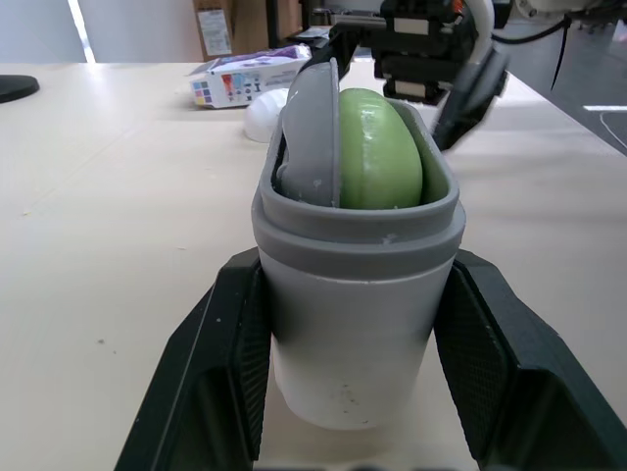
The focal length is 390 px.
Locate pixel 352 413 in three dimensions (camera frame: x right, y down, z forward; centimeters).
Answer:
(0.9, 4.3, 9.2)

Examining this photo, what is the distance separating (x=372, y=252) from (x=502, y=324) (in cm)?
2.5

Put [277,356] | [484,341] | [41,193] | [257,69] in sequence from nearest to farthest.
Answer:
[484,341] → [277,356] → [41,193] → [257,69]

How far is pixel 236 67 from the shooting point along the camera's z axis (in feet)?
1.186

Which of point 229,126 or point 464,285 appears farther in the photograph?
point 229,126

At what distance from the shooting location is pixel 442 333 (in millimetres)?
87

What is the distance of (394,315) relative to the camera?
0.073 metres

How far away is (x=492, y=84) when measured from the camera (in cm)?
21.8

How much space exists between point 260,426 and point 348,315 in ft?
0.094

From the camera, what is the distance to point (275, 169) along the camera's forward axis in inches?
3.10

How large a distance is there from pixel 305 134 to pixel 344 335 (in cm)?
4.0

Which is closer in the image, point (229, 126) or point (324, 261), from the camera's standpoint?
point (324, 261)

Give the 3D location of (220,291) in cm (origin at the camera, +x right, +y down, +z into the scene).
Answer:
(-1.8, 1.1, 7.4)

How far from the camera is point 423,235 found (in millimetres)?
66

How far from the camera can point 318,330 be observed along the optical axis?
7.6 cm

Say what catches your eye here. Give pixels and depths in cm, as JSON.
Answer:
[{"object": "green soap", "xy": [378, 146], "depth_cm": 7.6}, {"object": "grey case", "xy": [353, 324], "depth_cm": 7.3}]

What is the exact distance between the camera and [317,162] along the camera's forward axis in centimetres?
7.2
